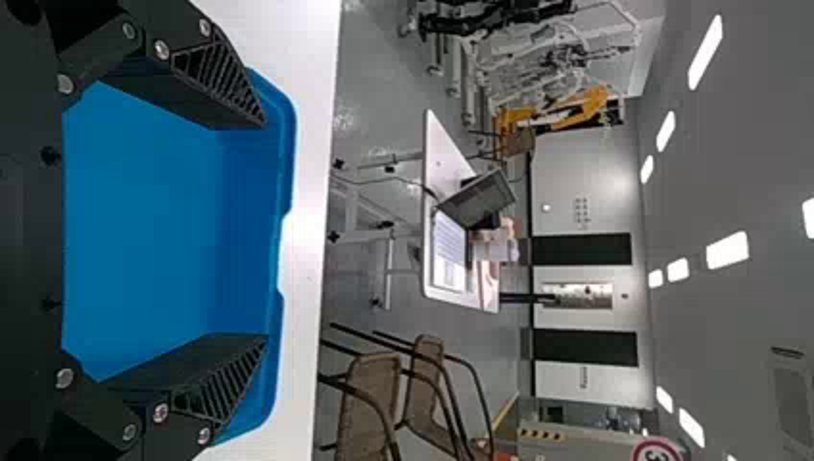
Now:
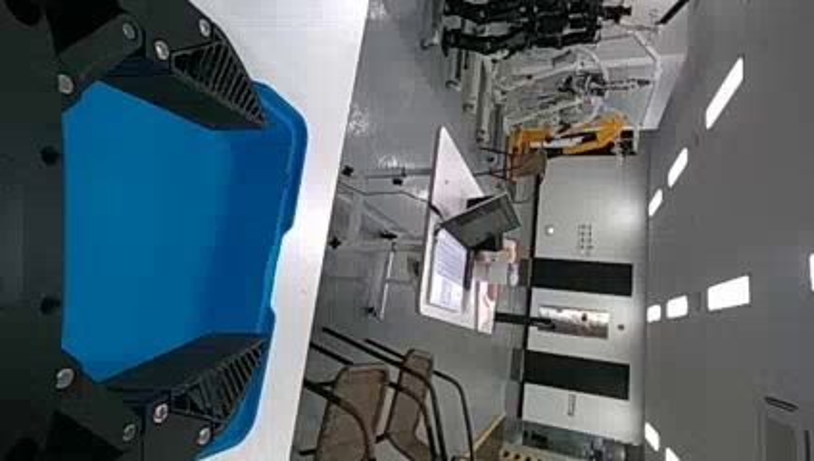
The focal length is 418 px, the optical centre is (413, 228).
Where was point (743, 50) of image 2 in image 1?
[720, 7]
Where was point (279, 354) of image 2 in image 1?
[291, 341]
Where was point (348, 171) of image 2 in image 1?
[339, 164]
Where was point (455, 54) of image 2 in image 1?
[434, 39]
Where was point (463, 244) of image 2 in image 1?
[461, 225]
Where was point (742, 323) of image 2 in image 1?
[743, 279]
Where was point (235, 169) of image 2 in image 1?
[227, 159]
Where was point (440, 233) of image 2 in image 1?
[437, 215]
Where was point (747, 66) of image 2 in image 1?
[726, 23]
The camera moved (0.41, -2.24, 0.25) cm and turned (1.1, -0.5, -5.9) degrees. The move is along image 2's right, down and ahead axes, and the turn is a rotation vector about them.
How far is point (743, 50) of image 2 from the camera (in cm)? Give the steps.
Match in image 1: (720, 7)
Lens distortion: small
Without the rotation = (720, 7) rotated by (-1.1, 0.5, 5.9) degrees = (743, 48)
Disparity in y = 48 - 50 = -2 px, too small to triangulate
Depth by eye ≈ 450.7 cm
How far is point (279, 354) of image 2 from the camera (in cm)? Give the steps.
Match in image 1: (291, 341)
Lens distortion: small
Without the rotation = (291, 341) rotated by (-1.1, 0.5, 5.9) degrees = (283, 336)
Disparity in y = 336 - 354 = -18 px
Pixels from centre = 336 - 228 = 108 px
Depth = (focal length × move down - pixels from centre × move ahead) / disparity = (418 × (-2.24) - 108 × 0.25) / (-18) = (-936.32 - 27) / (-18) = -963.32 / (-18) = 53.5 cm
